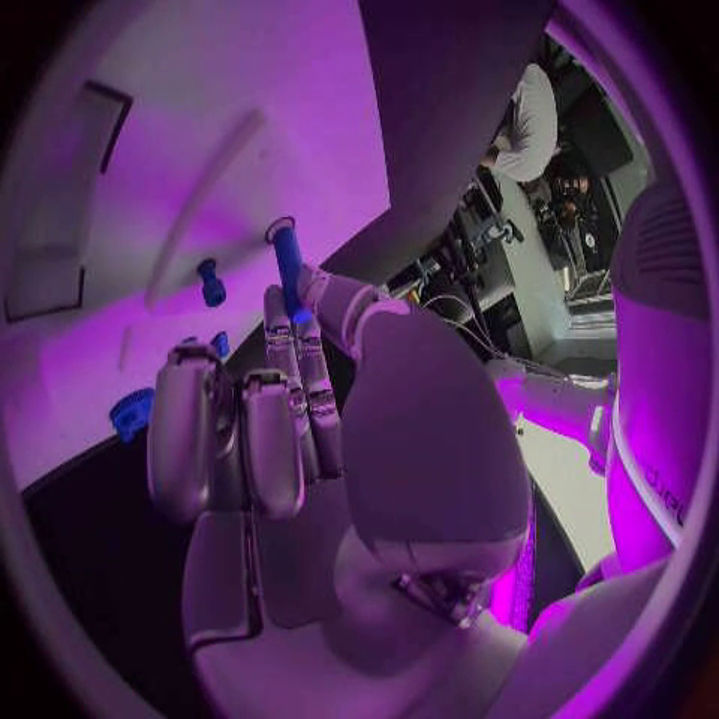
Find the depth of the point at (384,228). 23 centimeters.
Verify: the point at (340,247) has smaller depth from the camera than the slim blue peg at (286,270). No.
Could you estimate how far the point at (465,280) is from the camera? 50 centimeters.
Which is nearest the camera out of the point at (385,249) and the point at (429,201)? The point at (429,201).
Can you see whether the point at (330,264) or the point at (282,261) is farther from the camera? The point at (330,264).
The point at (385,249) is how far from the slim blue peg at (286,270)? 24 centimeters.
